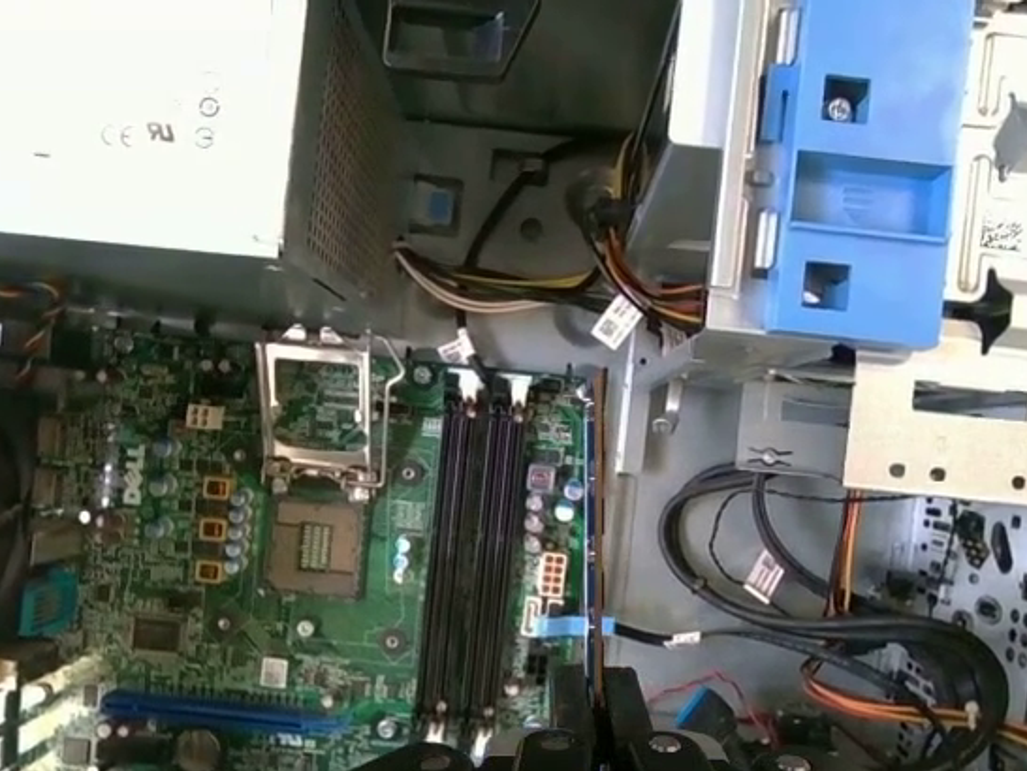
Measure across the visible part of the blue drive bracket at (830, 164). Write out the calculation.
True span ≈ 4.5 cm
Edge pixels: (757, 157), (952, 178)
Apparent span = √((952 − 757)² + (178 − 157)²) = 196 px
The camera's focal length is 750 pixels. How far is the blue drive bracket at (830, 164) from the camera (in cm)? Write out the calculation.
Distance = focal length × true span / apparent span = 750 × 4.5 / 196 = 17.2 cm
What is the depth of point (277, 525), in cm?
32.4
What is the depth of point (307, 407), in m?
0.324
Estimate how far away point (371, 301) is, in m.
0.276
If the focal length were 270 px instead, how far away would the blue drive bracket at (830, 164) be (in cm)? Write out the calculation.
Distance = focal length × true span / apparent span = 270 × 4.5 / 196 = 6.2 cm
